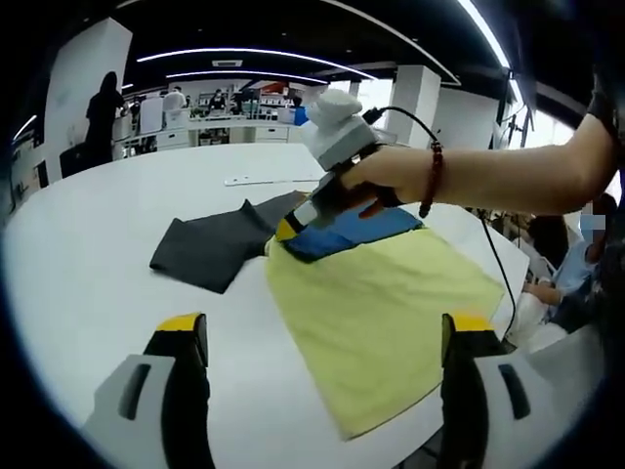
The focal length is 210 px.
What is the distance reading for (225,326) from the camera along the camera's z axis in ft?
0.565

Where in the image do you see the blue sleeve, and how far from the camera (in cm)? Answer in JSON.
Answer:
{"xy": [356, 230], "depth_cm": 36.4}

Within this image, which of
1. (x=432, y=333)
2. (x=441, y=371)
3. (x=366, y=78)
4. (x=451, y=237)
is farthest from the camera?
(x=366, y=78)

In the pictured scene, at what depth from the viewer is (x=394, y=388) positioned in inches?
5.48

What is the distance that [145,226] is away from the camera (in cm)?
27.2

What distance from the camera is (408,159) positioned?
0.167 metres

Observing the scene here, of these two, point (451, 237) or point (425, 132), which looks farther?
point (425, 132)

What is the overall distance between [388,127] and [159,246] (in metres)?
5.128

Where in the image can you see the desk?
[117, 264]

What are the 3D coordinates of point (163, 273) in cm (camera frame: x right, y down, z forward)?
(-20.4, 5.6, 20.5)

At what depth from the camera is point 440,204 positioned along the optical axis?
23.65 inches

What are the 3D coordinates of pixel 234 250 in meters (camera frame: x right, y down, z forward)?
(-0.118, 0.028, 0.262)

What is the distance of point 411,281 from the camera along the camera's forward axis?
0.270 metres

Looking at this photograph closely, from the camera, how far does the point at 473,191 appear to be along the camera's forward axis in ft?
0.468

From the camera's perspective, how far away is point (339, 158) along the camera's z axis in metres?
0.198

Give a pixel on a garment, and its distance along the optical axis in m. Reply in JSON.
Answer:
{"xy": [376, 303], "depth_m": 0.230}

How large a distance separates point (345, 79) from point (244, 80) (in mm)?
3394

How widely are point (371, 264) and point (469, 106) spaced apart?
5.438m

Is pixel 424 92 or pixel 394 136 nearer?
pixel 394 136

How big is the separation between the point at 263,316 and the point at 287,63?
286.71 inches
